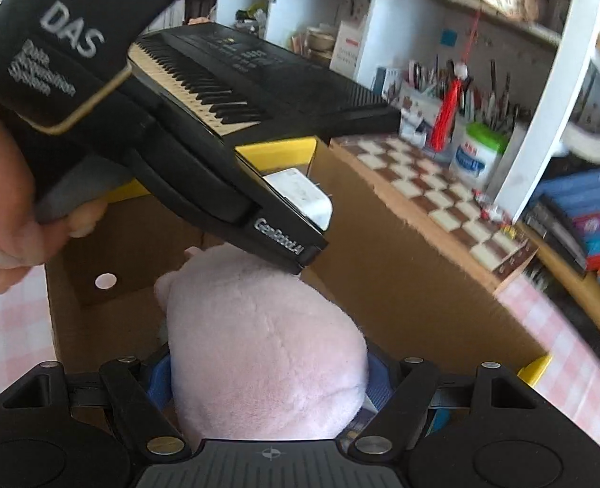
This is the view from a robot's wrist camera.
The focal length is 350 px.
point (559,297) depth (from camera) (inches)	16
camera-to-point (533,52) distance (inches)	21
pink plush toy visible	Yes
